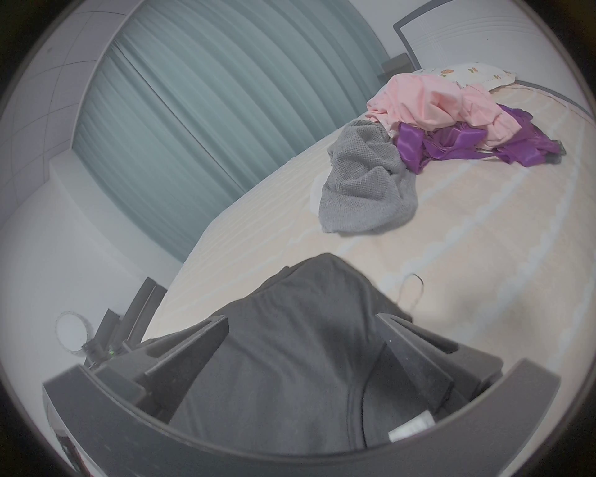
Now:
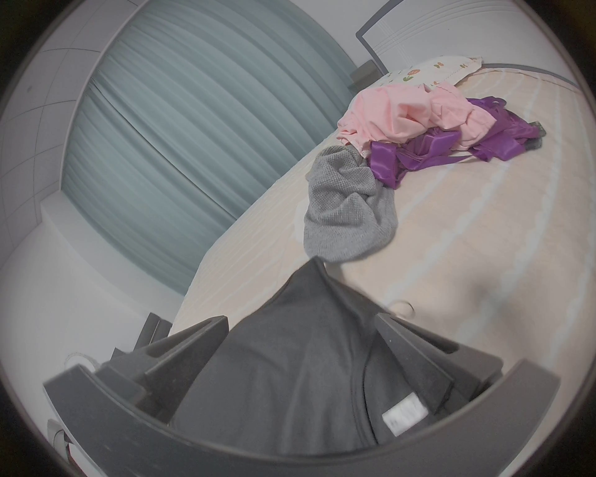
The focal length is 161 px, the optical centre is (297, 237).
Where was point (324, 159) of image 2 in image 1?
[354, 129]
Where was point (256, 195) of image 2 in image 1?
[269, 171]
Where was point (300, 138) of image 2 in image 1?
[321, 118]
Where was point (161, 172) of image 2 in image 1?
[175, 137]
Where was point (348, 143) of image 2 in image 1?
[377, 121]
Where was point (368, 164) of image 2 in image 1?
[394, 143]
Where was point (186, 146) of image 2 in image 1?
[203, 114]
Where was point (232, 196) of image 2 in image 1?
[243, 169]
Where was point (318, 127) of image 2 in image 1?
[341, 111]
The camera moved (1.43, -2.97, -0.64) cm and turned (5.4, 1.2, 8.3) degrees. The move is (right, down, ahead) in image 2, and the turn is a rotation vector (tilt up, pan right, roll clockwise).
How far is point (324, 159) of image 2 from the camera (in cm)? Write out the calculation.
Match in image 1: (354, 129)
Lens distortion: too large to triangulate
Estimated depth ≈ 20.4 cm
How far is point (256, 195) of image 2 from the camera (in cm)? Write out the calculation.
Match in image 1: (269, 171)
Lens distortion: small
Corrected for the turn = (269, 171) rotated by (-5.4, -1.2, -8.3) degrees = (259, 193)
Disparity in x = 259 - 256 = 3 px, too small to triangulate
Estimated depth ≈ 138.1 cm
